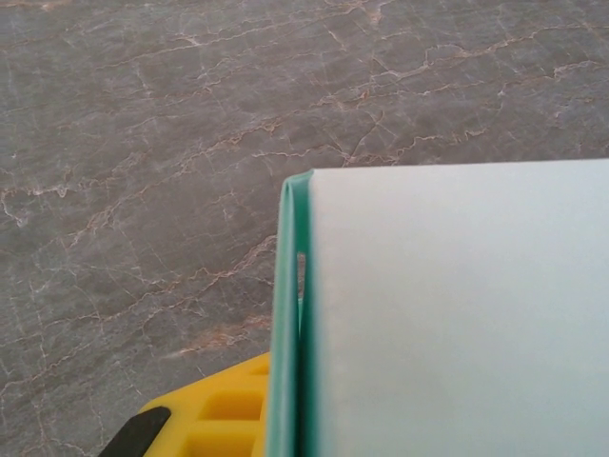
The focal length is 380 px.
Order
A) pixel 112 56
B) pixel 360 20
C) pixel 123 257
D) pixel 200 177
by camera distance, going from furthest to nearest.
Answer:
pixel 360 20
pixel 112 56
pixel 200 177
pixel 123 257

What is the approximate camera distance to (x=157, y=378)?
17.2cm

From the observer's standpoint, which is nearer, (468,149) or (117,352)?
(117,352)

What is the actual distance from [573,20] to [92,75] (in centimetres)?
36.2

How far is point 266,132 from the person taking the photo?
9.21 inches

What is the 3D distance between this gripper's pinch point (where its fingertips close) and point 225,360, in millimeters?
94

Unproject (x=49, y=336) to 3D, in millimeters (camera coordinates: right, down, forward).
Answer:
(-120, 51, 177)

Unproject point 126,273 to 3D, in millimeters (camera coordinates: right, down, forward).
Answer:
(-90, 23, 192)

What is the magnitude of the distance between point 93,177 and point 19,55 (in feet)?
0.398

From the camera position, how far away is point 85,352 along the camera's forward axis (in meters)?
0.175

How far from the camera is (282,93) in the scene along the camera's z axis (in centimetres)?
24.8

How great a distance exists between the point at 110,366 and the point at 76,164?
12.0 centimetres

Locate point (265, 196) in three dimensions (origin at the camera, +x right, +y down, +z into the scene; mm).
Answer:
(-19, -19, 214)

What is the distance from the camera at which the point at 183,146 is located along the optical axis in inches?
8.94

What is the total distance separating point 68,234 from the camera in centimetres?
20.0

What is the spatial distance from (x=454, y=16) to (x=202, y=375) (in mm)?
310

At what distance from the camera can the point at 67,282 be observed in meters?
0.189

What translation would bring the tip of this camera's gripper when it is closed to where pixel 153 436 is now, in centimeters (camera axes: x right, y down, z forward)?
(-2.3, -0.3, -3.7)

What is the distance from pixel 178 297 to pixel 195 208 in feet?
0.168

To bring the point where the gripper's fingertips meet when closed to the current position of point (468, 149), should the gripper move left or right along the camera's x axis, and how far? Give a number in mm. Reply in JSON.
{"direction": "right", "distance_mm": 105}

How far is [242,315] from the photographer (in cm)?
18.5

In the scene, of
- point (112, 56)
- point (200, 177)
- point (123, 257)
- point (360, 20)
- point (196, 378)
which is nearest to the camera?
point (196, 378)

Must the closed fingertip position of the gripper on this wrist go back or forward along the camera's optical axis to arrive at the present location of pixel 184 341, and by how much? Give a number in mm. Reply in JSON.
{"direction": "forward", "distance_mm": 86}

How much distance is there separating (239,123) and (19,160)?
5.16 inches

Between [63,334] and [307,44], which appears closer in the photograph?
[63,334]

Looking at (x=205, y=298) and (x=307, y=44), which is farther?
(x=307, y=44)

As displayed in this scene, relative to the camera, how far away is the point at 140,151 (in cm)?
22.4
